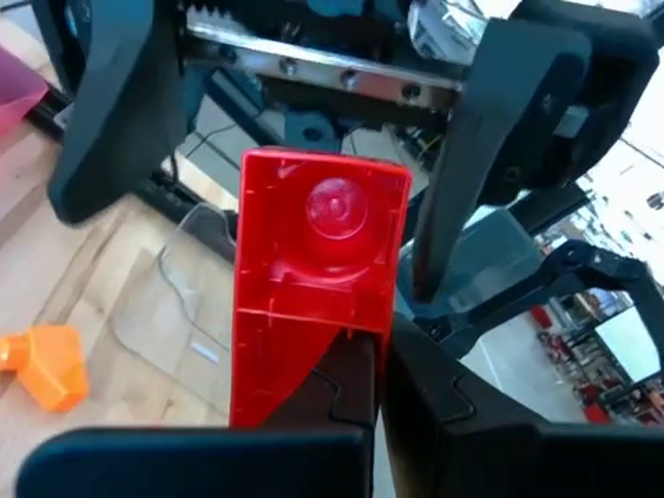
1. Does the red brick at (x=317, y=270) lie beyond 9.1 inches of the camera? Write 1 for yes and 0 for no.
0
2. Depth ordering question: the spot at (x=28, y=76) in front of the spot at (x=544, y=122) relative to the camera? Write 1 for yes and 0 for no.
0
3. Say how far the red brick at (x=317, y=270) is from the spot at (x=659, y=104). Use a full sentence.
In the real scene, the red brick at (x=317, y=270) and the spot at (x=659, y=104) are separated by 191.7 inches, point to point.
4. need distance the spot at (x=68, y=266) to the spot at (x=277, y=414)
Use a full sentence.
Between the spot at (x=68, y=266) and the spot at (x=277, y=414), the distance is 18.8 inches.
5. Calculate the distance from the spot at (x=28, y=76) to the spot at (x=544, y=122). Use a full sentence.
Measured point to point, the spot at (x=28, y=76) and the spot at (x=544, y=122) are 22.3 inches apart.
6. The spot at (x=659, y=104) farther than the spot at (x=194, y=342) by? Use a full sentence.
From the camera, the spot at (x=659, y=104) is more distant than the spot at (x=194, y=342) by 130.9 inches.
7. From the camera, how far is the spot at (x=277, y=414)? Use a full sentence.
In camera coordinates, the spot at (x=277, y=414) has a depth of 2.4 inches.
